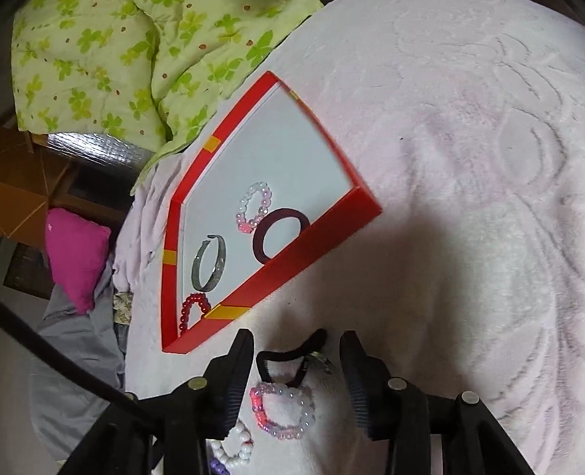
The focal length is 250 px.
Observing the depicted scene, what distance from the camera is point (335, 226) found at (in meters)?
0.141

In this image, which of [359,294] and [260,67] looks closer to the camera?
[359,294]

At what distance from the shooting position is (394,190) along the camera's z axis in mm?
144

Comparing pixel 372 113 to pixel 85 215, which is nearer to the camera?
pixel 372 113

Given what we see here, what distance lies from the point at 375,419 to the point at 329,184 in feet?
0.486

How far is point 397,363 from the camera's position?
0.342 feet

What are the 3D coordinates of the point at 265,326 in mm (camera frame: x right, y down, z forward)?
(-20, 65, 178)

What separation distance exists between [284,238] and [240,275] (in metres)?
0.057

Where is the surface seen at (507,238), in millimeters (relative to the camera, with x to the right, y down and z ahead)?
(100, -4, 87)

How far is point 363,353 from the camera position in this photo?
0.091 meters

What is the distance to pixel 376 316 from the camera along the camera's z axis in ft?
0.403

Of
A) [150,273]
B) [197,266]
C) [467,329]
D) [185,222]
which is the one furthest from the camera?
[150,273]

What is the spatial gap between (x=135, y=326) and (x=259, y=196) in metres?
0.575

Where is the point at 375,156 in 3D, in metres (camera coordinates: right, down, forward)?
(0.057, -0.058, 0.163)

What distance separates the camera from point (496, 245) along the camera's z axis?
0.090m

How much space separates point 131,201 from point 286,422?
1.137m

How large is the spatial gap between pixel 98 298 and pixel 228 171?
79.9 centimetres

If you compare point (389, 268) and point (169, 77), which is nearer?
point (389, 268)

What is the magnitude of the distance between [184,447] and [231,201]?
24.8cm

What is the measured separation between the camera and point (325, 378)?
0.129 m

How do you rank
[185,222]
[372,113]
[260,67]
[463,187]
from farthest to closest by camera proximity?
1. [260,67]
2. [185,222]
3. [372,113]
4. [463,187]

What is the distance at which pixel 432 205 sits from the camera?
0.121 m

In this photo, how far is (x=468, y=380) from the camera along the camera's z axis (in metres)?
0.078
